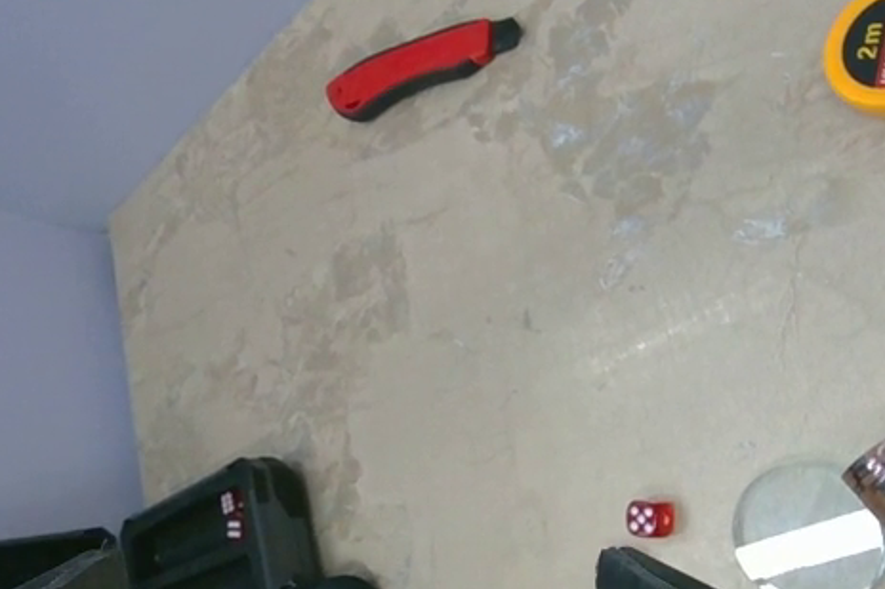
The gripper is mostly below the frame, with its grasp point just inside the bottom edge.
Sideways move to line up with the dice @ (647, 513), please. 140 millimetres right
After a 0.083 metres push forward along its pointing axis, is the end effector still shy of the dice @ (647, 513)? yes
